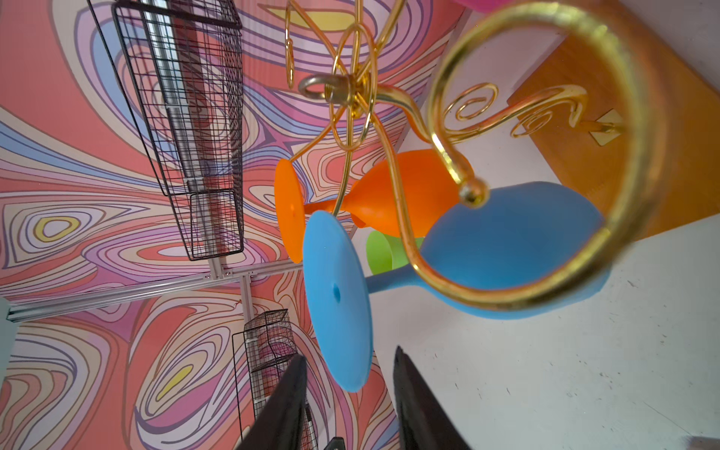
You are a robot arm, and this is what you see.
The difference in camera distance, pixel (420,348) minus pixel (521,370), is 0.222 m.
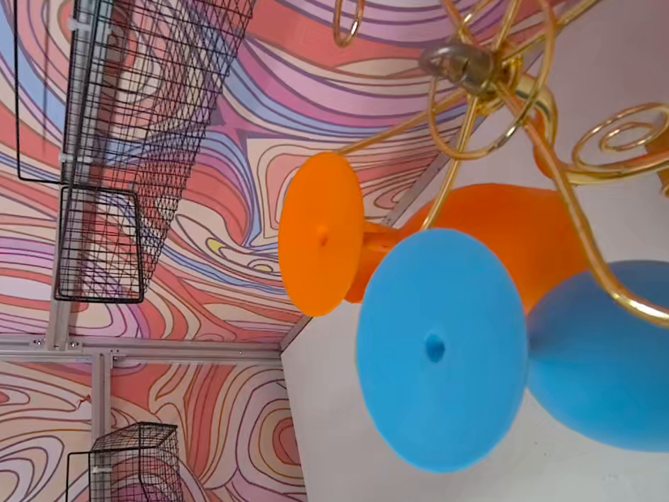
The difference in camera distance, pixel (100,269) minus pixel (648,481), is 0.317 m.
